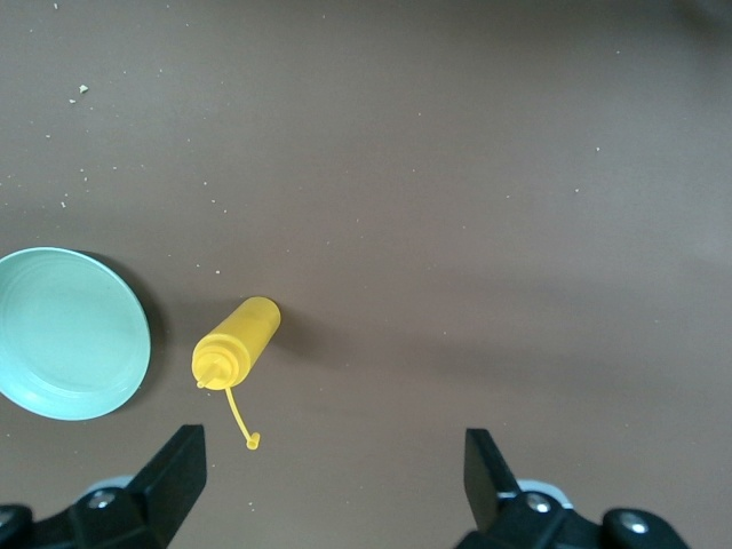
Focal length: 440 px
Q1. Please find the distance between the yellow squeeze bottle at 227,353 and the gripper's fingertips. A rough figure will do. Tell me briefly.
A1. roughly 215 mm

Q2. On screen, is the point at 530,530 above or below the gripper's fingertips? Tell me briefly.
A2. The point at 530,530 appears below the gripper's fingertips in the photo.

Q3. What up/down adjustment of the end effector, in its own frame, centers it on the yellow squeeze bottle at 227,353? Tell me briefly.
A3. You'd move 24 mm down.

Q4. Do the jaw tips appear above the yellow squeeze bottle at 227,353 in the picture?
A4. No.

